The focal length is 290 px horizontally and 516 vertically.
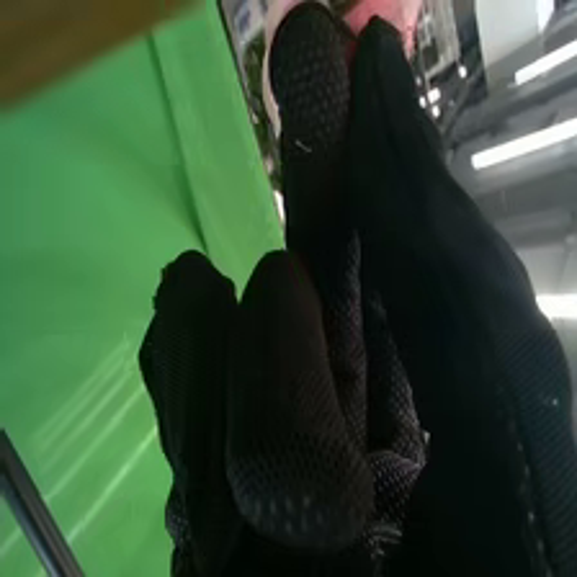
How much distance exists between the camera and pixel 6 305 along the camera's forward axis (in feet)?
2.743

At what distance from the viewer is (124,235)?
102.4cm

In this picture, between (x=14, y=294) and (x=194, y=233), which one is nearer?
(x=14, y=294)

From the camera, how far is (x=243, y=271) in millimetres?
1265

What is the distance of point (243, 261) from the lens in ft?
4.157

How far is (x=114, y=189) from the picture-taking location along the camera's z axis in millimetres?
1007

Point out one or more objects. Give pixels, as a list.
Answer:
- pink flower [390,16]

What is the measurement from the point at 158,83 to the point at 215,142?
0.240 m

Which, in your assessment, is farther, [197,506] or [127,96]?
[127,96]

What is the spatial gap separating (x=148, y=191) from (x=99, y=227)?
0.581 ft

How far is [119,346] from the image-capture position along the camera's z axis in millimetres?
1007

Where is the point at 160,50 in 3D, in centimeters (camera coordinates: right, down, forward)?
(-49.8, -50.7, 110.3)

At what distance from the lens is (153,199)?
1087 mm

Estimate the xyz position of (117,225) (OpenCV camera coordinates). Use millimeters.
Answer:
(-608, -120, 1008)

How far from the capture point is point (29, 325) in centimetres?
86.5

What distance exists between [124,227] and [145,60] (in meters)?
0.369

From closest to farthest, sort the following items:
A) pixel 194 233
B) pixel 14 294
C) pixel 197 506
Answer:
pixel 197 506
pixel 14 294
pixel 194 233

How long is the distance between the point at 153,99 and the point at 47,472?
787mm
